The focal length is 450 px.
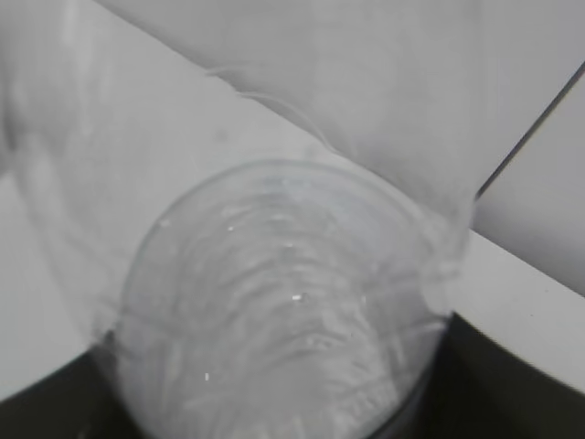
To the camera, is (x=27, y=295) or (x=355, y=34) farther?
(x=355, y=34)

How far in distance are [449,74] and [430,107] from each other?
1.09 inches

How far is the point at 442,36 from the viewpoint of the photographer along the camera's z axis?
270 mm

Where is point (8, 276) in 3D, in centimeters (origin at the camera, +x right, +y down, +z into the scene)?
(-16.3, 4.2, 25.8)

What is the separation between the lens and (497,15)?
24.5 centimetres

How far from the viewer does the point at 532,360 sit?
275 mm

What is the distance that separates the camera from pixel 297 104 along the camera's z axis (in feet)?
1.202

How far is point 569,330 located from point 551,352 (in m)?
0.023

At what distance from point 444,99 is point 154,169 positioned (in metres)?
0.205

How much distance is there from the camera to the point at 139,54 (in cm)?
38.8

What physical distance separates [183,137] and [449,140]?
0.195m

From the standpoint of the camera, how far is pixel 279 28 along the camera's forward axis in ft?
1.096

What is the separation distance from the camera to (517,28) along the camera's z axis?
24.4cm

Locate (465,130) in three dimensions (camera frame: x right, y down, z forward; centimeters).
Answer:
(11.5, -4.9, 30.2)

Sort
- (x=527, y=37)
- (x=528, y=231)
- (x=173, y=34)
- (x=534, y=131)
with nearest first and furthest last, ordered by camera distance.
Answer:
(x=527, y=37)
(x=534, y=131)
(x=528, y=231)
(x=173, y=34)

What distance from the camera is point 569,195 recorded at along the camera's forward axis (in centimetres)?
29.3

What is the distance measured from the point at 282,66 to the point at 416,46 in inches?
4.36

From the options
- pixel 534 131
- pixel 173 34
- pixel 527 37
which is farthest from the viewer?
pixel 173 34

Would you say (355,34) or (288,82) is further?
(288,82)

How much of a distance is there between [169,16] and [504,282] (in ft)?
1.111

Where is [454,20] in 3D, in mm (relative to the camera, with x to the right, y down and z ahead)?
(92, -105, 260)

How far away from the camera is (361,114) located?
338mm
